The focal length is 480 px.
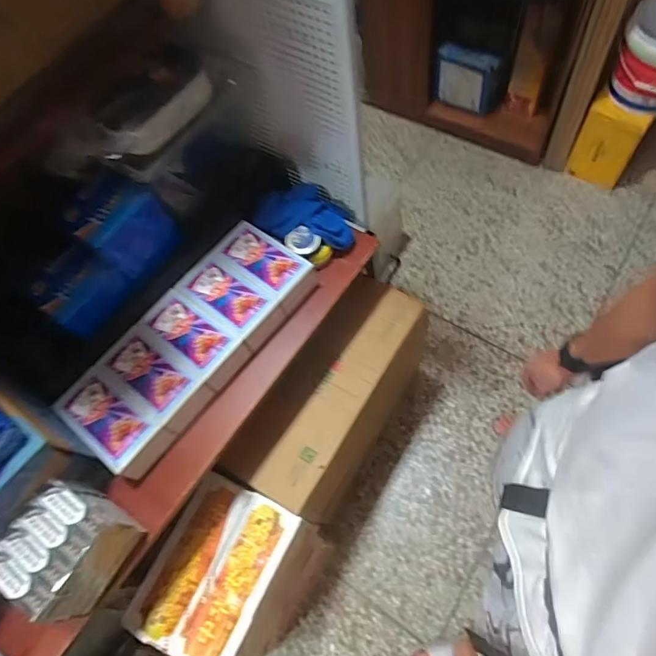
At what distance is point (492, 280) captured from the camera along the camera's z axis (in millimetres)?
1801

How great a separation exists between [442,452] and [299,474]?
0.655 metres

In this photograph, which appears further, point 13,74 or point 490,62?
point 490,62

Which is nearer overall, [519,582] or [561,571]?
[561,571]

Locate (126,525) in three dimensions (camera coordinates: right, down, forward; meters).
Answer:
(-0.307, 0.301, 0.750)

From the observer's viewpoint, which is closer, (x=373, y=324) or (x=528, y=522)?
(x=528, y=522)

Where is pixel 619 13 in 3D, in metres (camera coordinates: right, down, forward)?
(0.960, -1.038, 1.499)

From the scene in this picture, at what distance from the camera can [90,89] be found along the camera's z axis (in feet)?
2.319

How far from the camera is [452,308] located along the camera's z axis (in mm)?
1746

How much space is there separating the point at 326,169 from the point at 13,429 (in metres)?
0.728

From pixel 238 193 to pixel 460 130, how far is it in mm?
1563

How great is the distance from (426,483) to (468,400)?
0.997ft

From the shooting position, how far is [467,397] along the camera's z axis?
1574 millimetres

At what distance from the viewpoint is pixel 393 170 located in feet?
7.390

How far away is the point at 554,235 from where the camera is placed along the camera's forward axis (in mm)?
1905

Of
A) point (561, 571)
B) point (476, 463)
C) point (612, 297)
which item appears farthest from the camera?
point (612, 297)

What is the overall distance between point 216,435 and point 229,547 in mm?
240

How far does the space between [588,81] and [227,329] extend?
5.998ft

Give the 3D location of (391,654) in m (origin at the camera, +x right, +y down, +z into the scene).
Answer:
(0.170, 0.864, 1.289)

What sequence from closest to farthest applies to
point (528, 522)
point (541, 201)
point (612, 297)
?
point (528, 522) → point (612, 297) → point (541, 201)

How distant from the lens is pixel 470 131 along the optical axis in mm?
2239

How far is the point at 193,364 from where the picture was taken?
0.869m

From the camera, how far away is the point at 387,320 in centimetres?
116.6
